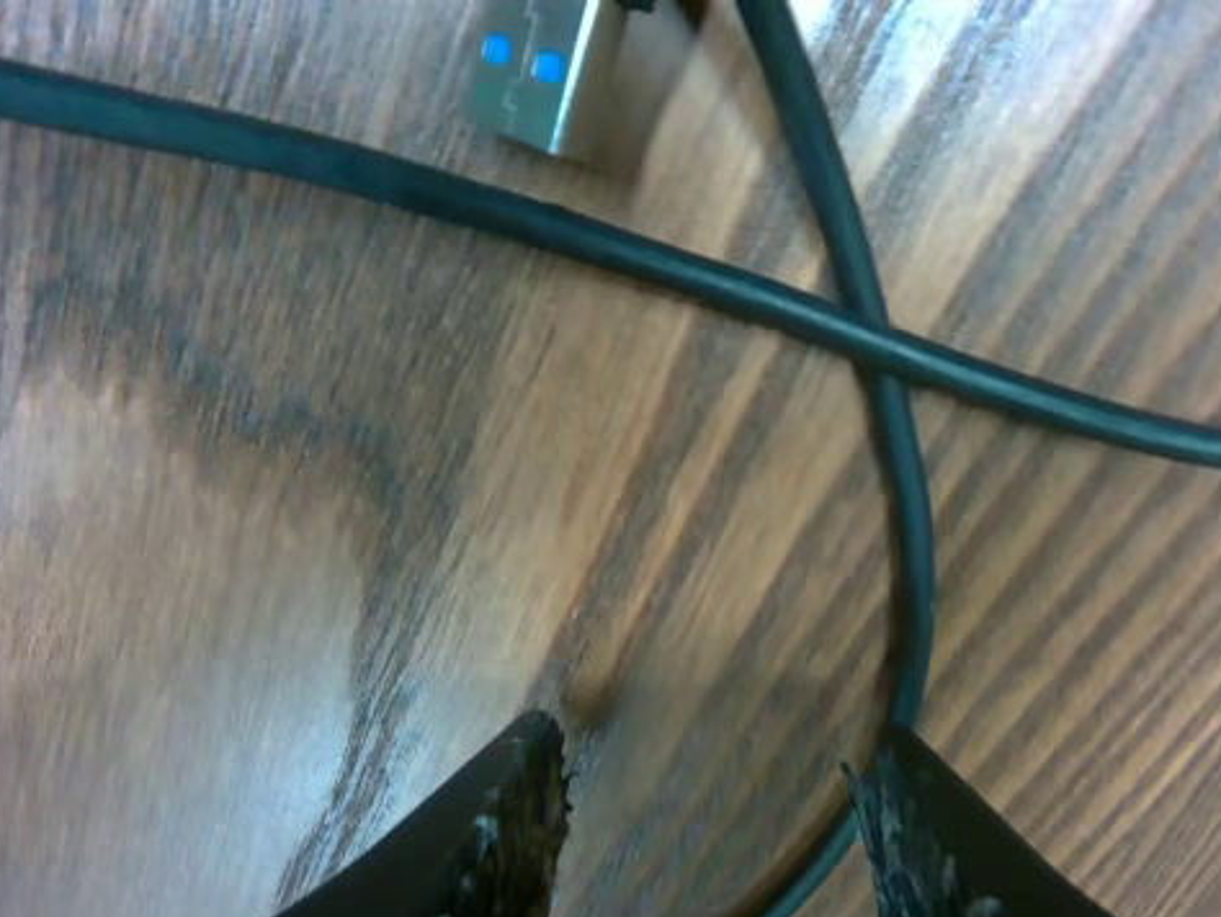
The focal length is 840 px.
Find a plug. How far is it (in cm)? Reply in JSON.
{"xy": [549, 39], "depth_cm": 7.2}
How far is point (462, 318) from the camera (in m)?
0.087
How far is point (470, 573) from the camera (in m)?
0.098
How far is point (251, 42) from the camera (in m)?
0.075
